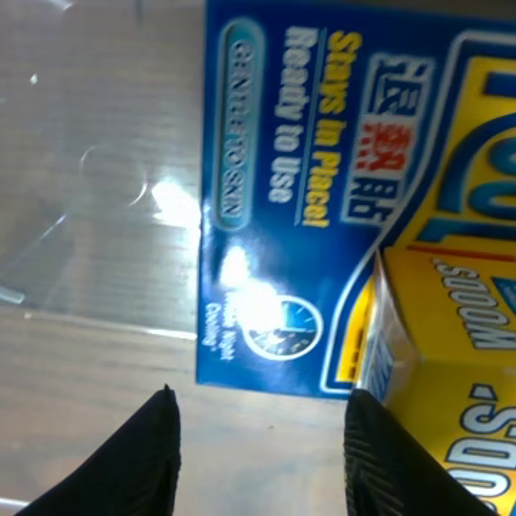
The alignment correction needed for the Kool box at (410, 171) in the gripper frame is 3.2 centimeters right and 4.6 centimeters up.
The axial distance from the jaws to the Kool box at (410, 171) is 2.8 centimeters.
